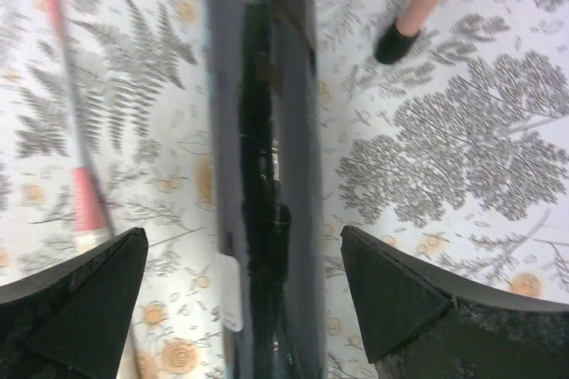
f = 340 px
**Question:** how much distance between gripper fingers and the long glossy black tube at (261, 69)
**Answer:** 8.7 centimetres

